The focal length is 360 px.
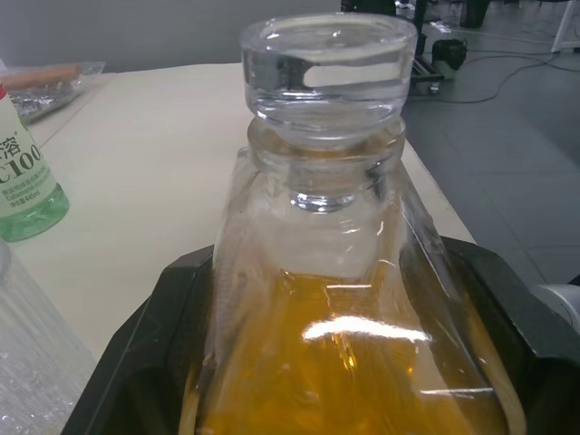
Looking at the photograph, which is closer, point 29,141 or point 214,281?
point 214,281

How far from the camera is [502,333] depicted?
0.061m

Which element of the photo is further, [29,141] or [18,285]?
[29,141]

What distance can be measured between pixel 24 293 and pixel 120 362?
0.083 m

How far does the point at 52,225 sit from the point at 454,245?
29.9 cm

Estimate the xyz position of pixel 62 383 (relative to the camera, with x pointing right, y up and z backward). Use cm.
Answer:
(-8.5, -6.2, -13.3)

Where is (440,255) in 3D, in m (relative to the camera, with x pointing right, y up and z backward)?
(0.032, -0.008, -0.075)

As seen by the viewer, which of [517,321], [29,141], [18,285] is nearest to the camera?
[517,321]

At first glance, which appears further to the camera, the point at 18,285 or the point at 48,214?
the point at 48,214

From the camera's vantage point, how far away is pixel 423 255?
7.5cm

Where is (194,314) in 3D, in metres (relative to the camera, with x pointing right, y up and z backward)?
(-0.017, -0.018, -0.066)

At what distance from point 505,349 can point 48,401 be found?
0.146 metres

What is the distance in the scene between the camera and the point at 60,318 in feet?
0.449

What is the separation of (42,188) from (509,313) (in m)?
0.306

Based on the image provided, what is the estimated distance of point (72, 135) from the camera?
40.9 centimetres

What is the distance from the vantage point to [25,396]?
0.387 feet

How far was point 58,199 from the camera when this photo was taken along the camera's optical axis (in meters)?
0.282

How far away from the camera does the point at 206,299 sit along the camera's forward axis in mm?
70

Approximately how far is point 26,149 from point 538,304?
307mm

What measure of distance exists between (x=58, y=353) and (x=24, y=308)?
2.5 centimetres

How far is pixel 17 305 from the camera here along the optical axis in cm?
11.3

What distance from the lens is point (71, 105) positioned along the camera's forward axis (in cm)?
47.9

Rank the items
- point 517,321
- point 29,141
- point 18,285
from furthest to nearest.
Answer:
1. point 29,141
2. point 18,285
3. point 517,321
